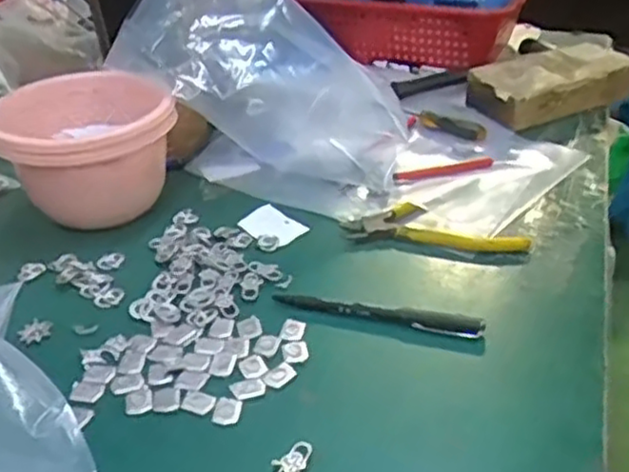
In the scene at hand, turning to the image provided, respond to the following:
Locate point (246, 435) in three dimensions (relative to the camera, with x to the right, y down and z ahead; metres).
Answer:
(-0.040, 0.118, 0.426)

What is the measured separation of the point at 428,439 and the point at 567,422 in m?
0.085

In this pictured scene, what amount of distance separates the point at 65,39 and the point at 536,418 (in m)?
0.723

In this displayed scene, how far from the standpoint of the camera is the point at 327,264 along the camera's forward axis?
576mm

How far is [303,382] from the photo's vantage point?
18.31 inches

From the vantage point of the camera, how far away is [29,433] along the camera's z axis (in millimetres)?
390

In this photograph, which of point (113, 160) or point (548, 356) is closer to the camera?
point (548, 356)

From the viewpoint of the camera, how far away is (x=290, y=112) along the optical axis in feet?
2.383

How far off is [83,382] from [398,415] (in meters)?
0.204

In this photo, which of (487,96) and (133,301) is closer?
(133,301)

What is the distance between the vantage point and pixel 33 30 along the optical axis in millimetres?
885

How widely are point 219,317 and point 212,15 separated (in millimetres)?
279

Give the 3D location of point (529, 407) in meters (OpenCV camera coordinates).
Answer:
(0.135, 0.108, 0.445)

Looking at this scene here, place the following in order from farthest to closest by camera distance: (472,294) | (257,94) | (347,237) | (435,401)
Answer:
(257,94)
(347,237)
(472,294)
(435,401)

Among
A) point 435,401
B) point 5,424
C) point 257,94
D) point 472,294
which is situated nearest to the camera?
point 5,424

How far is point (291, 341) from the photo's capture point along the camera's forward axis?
49.4cm

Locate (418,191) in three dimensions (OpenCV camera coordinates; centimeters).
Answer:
(9.5, -4.0, 65.3)

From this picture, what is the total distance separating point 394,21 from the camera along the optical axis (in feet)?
2.949

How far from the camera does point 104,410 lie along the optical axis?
0.449m

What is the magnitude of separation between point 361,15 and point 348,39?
0.047m

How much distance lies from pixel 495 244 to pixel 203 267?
0.235 m

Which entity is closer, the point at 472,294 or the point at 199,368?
the point at 199,368

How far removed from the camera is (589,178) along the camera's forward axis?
2.251 ft
